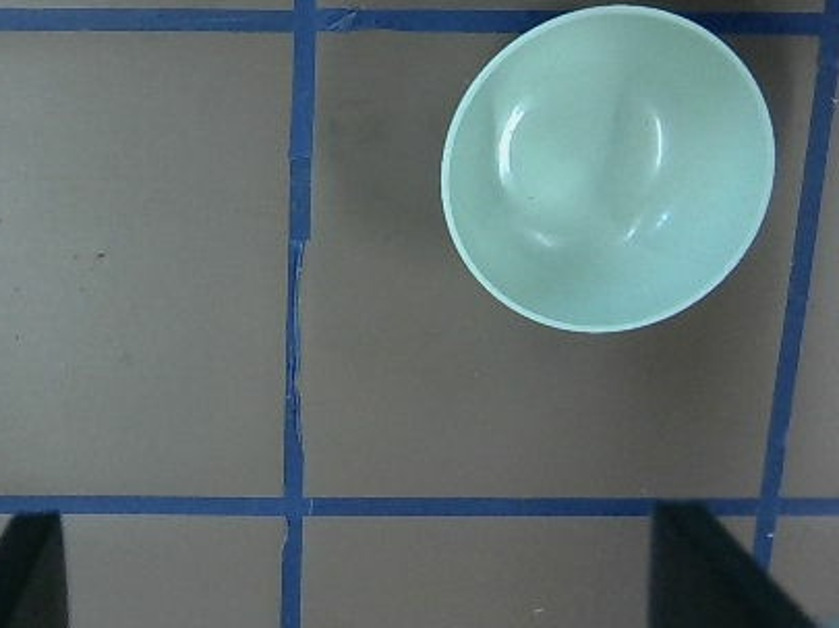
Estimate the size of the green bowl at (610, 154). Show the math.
True size ≈ 13.4 cm
Edges: (442, 168), (773, 168)
Apparent size = 773 − 442 = 331 px
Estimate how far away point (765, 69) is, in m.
0.44
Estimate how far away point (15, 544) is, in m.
0.13
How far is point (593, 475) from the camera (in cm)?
48.0
